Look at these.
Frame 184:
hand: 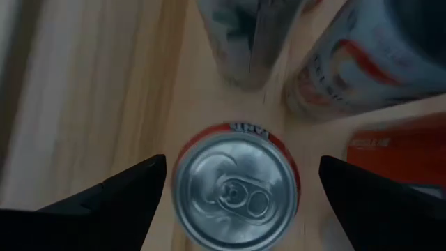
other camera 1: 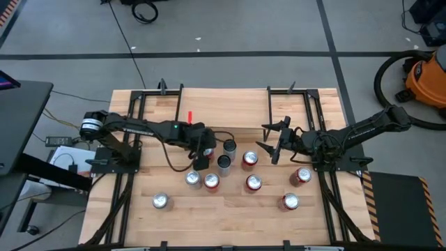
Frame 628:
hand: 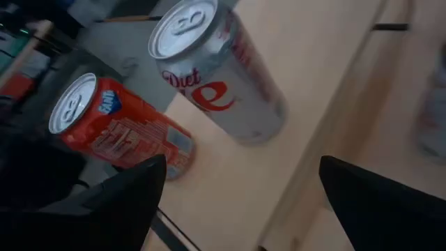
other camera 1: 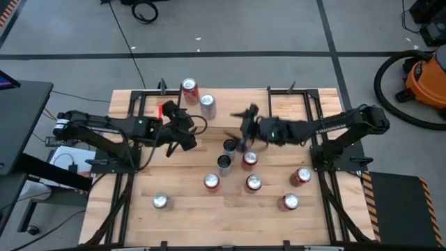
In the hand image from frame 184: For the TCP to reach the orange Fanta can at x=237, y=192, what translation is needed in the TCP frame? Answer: 5 millimeters left, then 4 millimeters down, then 15 millimeters back
